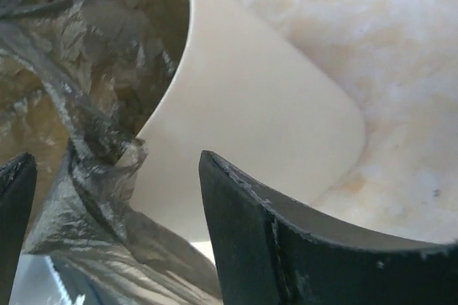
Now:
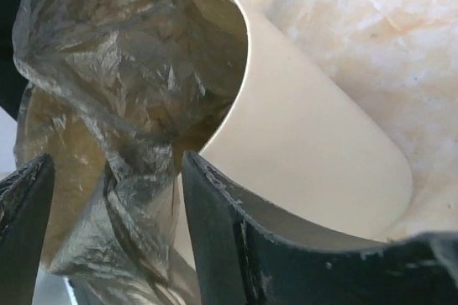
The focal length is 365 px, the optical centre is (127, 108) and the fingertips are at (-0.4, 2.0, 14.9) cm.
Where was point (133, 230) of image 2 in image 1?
[102, 203]
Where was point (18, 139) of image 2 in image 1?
out of view
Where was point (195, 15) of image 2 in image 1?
out of view
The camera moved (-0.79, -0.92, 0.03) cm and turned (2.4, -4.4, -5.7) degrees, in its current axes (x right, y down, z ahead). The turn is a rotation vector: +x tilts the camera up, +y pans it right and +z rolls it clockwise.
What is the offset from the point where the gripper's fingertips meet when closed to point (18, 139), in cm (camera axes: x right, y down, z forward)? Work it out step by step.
In image 1: out of view, so can't triangulate
Depth by eye ~ 31.1 cm
Right of the camera = (x - centre x) * depth / focal length = (18 - 127) * 31.1 / 365 = -9.3 cm
Down from the camera = (y - centre y) * depth / focal length = (139 - 108) * 31.1 / 365 = 2.6 cm
From the fingertips = (right, down, depth) - fingertips = (-9.3, 2.6, 31.1) - (-0.4, 2.0, 14.9) = (-8.9, 0.6, 16.2) cm
Would closing now pinch that exact spot? no
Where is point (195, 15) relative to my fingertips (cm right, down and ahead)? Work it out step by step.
In image 1: out of view, so can't triangulate
Depth by eye ~ 22.0 cm
Right of the camera = (x - centre x) * depth / focal length = (195 - 127) * 22.0 / 365 = 4.1 cm
Down from the camera = (y - centre y) * depth / focal length = (15 - 108) * 22.0 / 365 = -5.6 cm
From the fingertips = (right, down, depth) - fingertips = (4.1, -5.6, 22.0) - (-0.4, 2.0, 14.9) = (4.5, -7.6, 7.1) cm
Would closing now pinch that exact spot? no
